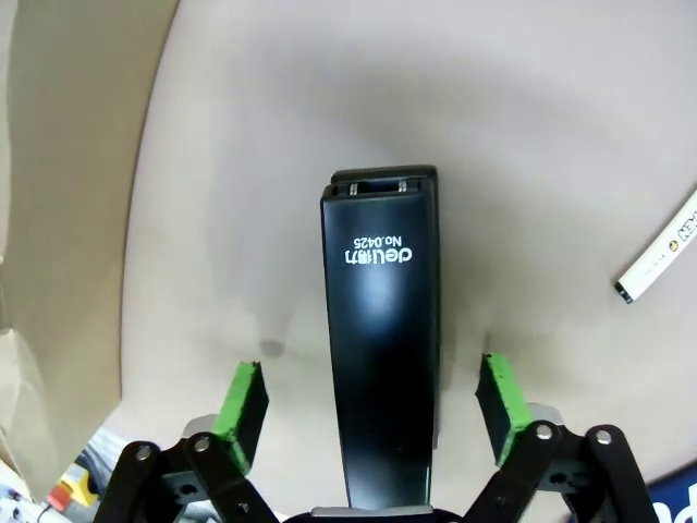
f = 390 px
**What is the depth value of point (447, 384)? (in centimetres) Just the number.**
15.0

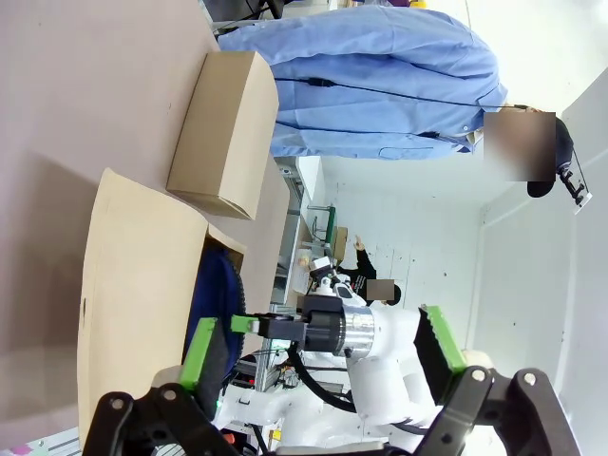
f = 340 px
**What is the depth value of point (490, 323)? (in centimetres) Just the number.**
314.2

